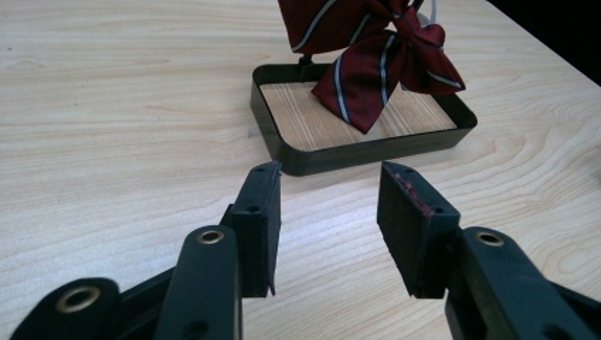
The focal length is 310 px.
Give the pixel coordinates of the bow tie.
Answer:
[383, 64]

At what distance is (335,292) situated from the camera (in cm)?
18.9

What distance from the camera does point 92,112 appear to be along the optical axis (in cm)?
22.4

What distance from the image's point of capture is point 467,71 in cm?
40.6

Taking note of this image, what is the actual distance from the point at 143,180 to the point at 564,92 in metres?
0.55

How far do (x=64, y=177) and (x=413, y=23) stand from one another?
0.831 ft

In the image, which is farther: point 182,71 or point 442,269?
point 182,71

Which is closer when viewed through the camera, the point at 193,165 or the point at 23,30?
the point at 193,165

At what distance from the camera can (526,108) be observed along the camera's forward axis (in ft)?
1.27

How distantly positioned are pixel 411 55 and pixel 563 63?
0.46 m

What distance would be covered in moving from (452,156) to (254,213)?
0.27 meters

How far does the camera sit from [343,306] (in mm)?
186

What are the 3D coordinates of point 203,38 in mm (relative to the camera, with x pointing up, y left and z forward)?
(132, 98, 309)

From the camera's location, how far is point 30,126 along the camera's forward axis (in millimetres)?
205

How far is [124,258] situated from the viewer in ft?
0.56

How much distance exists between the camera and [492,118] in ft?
1.15

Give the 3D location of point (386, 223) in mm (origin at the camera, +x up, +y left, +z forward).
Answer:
(-17, -27, 97)

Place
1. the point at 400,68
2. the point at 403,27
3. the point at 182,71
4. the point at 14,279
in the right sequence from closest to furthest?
the point at 14,279
the point at 403,27
the point at 400,68
the point at 182,71
